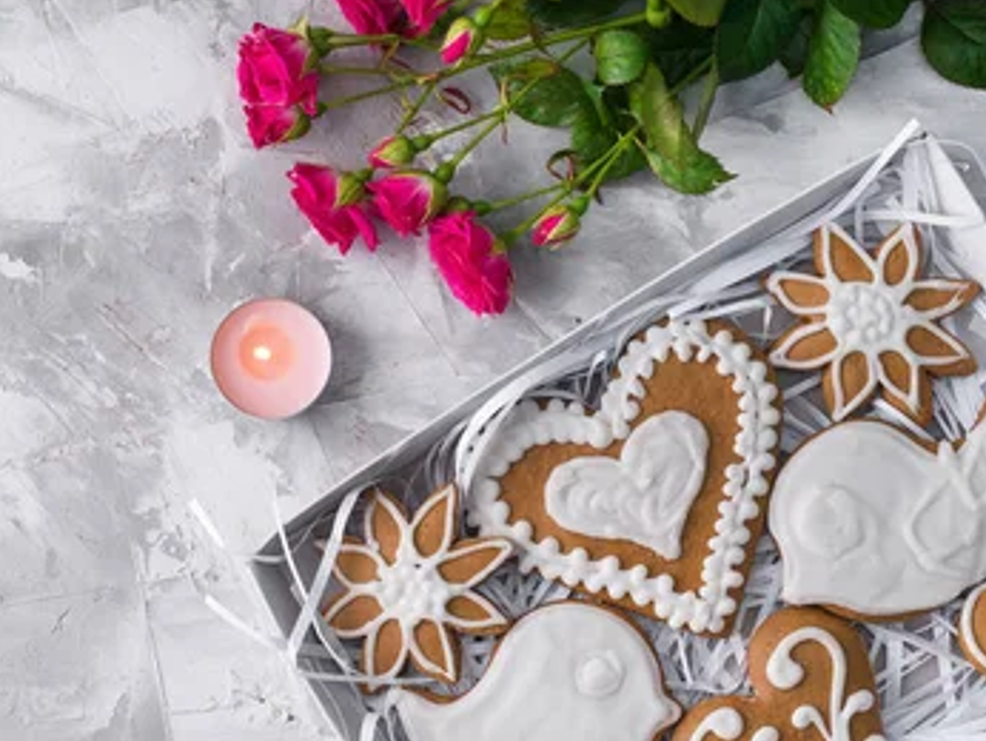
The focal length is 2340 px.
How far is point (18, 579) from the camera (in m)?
0.777
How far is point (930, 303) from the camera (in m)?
0.723
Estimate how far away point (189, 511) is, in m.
0.772
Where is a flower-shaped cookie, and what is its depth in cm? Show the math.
Pixel: (870, 323)
Edges: (779, 272), (970, 371)
Size in the image = sqrt((970 - 779)^2 + (371 - 272)^2) = 215 px
Actual size ≈ 6.7 cm
Depth = focal length * actual size / size in the image = 2340 * 6.7 / 215 = 72.9 cm
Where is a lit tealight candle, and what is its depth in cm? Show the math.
Pixel: (272, 357)
Edges: (229, 314), (314, 400)
Size in the image = sqrt((314 - 229)^2 + (400 - 314)^2) = 121 px
Actual size ≈ 3.9 cm
Depth = focal length * actual size / size in the image = 2340 * 3.9 / 121 = 75.4 cm
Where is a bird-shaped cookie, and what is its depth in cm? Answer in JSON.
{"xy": [548, 713], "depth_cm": 72.4}
